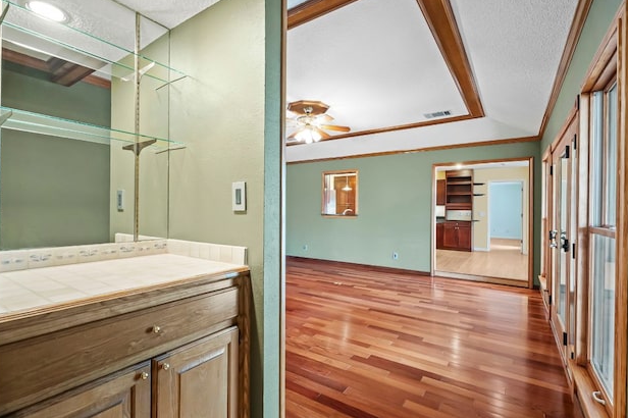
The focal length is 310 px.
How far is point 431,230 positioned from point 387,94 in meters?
2.84

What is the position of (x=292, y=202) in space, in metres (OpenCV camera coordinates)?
(-0.52, -0.16, 7.28)

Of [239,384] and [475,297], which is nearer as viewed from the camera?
[239,384]

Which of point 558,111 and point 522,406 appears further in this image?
point 558,111

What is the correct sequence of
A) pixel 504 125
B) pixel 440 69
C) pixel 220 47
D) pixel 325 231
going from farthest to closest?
pixel 325 231, pixel 504 125, pixel 440 69, pixel 220 47

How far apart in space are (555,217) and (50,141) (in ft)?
14.3

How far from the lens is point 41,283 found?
1047 mm

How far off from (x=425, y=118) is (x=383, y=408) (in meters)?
3.73

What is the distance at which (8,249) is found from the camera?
1255mm

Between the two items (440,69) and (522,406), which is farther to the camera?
(440,69)

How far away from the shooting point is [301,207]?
23.5 ft

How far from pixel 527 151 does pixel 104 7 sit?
5248 mm

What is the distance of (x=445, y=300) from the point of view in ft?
13.1

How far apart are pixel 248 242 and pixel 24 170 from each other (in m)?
1.01

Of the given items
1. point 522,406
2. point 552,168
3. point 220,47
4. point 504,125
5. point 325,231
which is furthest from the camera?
point 325,231

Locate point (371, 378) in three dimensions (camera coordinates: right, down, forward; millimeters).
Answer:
(401, 1184, 2118)

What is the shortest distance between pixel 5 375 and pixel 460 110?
14.8ft

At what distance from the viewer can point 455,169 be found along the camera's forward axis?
882 centimetres

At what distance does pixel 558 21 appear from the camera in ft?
6.55

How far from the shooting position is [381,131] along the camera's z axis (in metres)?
5.00

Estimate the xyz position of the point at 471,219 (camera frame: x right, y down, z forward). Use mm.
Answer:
(4462, 306, 8669)

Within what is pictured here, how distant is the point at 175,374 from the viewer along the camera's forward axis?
1072 millimetres

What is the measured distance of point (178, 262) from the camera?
1.45 metres
